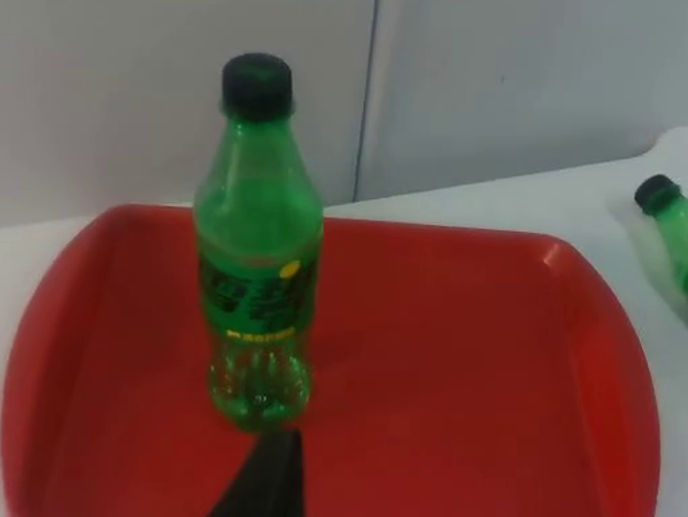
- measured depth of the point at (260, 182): 0.367 metres
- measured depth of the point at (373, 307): 0.573 metres
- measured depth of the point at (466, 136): 0.675 metres
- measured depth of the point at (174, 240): 0.590 metres
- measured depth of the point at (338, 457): 0.492 metres
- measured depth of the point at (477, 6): 0.584 metres
